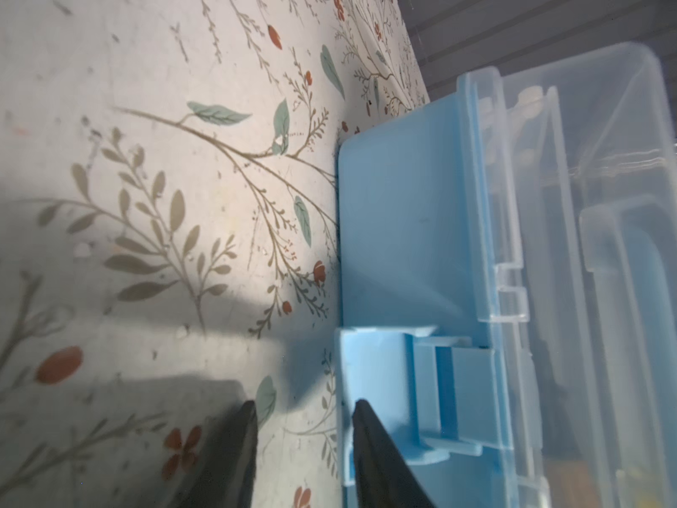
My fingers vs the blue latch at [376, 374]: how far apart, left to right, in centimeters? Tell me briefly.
From here, 2.9 centimeters right.

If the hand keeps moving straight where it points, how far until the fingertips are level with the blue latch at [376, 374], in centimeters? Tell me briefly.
Approximately 1.6 centimeters.

